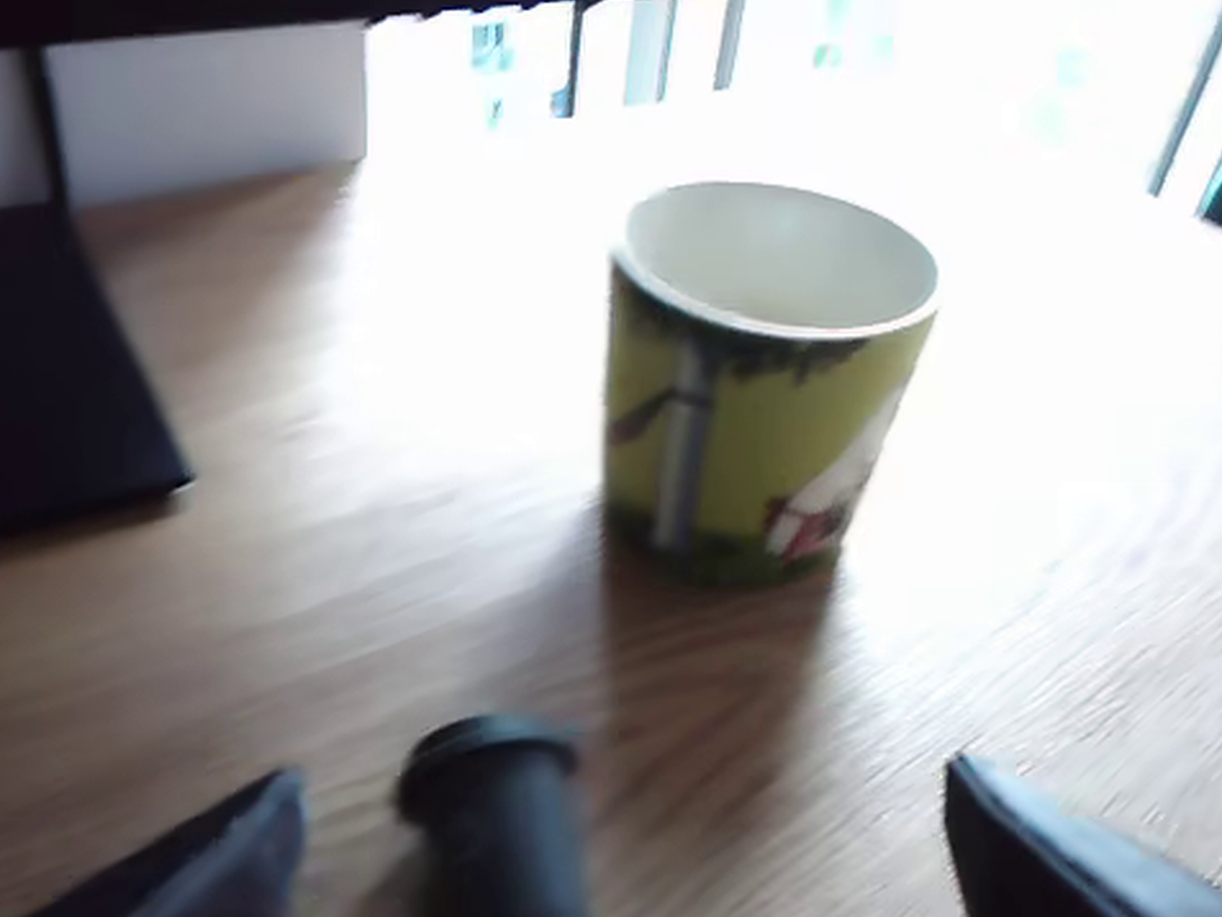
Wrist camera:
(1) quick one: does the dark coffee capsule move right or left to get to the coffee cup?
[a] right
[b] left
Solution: [a] right
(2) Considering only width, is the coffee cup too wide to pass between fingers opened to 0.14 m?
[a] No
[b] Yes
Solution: [a] No
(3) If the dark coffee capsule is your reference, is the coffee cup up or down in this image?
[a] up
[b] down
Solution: [a] up
